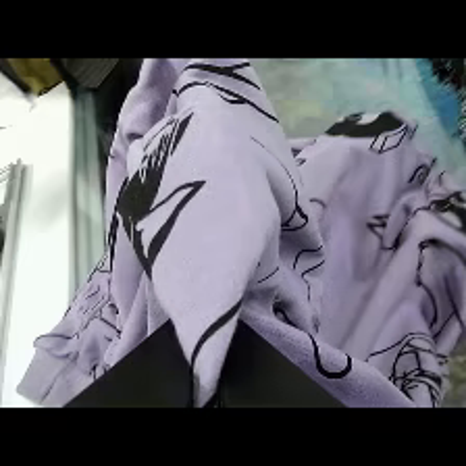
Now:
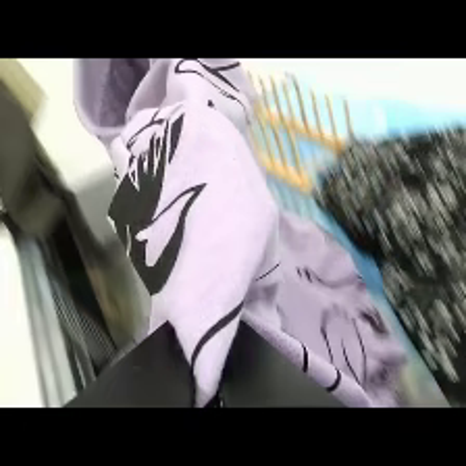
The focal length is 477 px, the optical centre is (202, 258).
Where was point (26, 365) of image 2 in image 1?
[59, 216]
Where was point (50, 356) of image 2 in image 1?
[84, 209]
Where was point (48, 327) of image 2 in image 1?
[86, 181]
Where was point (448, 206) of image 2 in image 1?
out of view
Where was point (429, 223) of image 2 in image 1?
out of view
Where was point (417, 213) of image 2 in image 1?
out of view
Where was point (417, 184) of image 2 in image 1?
out of view
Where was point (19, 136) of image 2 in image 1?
out of view
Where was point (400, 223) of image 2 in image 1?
out of view
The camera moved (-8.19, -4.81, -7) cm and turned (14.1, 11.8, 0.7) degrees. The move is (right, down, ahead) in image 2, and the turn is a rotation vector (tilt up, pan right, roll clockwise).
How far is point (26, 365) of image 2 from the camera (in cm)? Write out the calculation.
In image 1: (59, 216)
Lens distortion: small
Corrected for the turn = (59, 216) rotated by (-14.1, -11.8, -0.7) degrees = (-59, 339)
Disparity in x = -59 - 26 = -85 px
Pixels from centre = -59 - 202 = -261 px
Depth = (focal length * move right - pixels from centre * move ahead) / disparity = (477 * (-8.19) - (-261) * (-7)) / (-85) = (-3906.63 - 1827) / (-85) = -5733.63 / (-85) = 67.5 cm
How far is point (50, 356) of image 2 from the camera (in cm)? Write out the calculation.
In image 1: (84, 209)
Lens distortion: small
Corrected for the turn = (84, 209) rotated by (-14.1, -11.8, -0.7) degrees = (-29, 330)
Disparity in x = -29 - 50 = -79 px
Pixels from centre = -29 - 202 = -231 px
Depth = (focal length * move right - pixels from centre * move ahead) / disparity = (477 * (-8.19) - (-231) * (-7)) / (-79) = (-3906.63 - 1617) / (-79) = -5523.63 / (-79) = 69.9 cm
